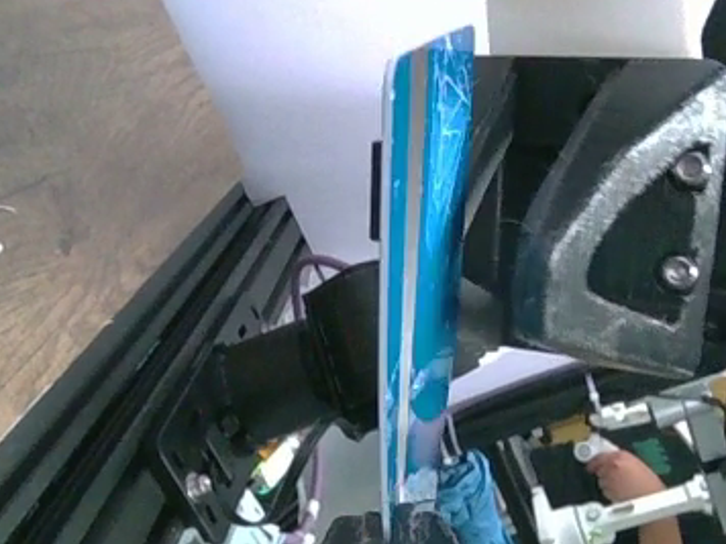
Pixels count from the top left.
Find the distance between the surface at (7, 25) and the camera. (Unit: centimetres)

42.2 centimetres

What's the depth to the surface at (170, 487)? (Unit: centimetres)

39.5 centimetres

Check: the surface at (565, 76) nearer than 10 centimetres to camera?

no

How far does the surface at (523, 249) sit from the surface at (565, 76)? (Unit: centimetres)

7.7 centimetres

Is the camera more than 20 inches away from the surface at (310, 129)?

yes

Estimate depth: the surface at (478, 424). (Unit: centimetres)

82.7 centimetres

